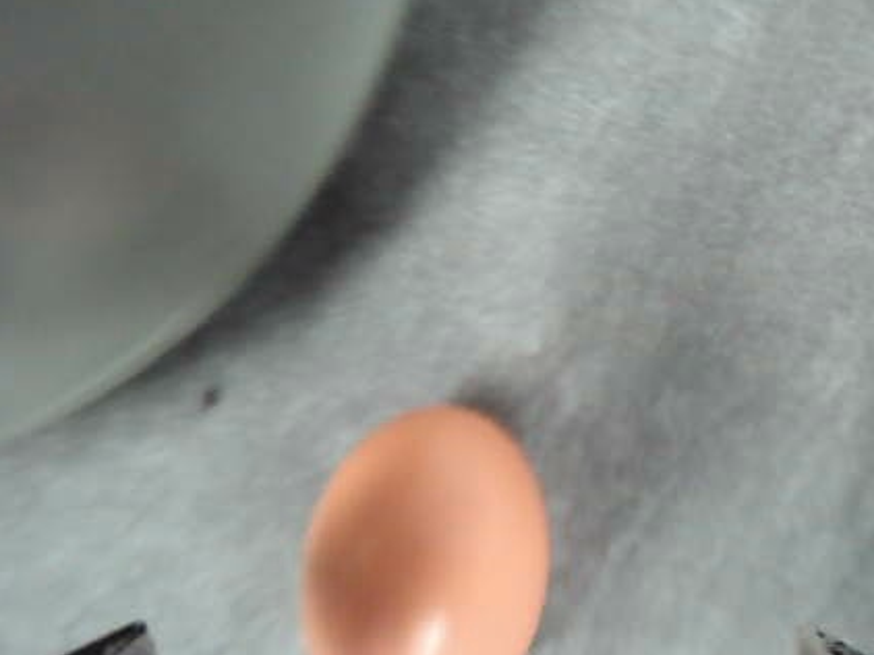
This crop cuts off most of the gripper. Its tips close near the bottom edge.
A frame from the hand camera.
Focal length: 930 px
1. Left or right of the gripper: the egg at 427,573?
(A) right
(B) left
B
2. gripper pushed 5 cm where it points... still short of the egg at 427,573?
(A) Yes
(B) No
B
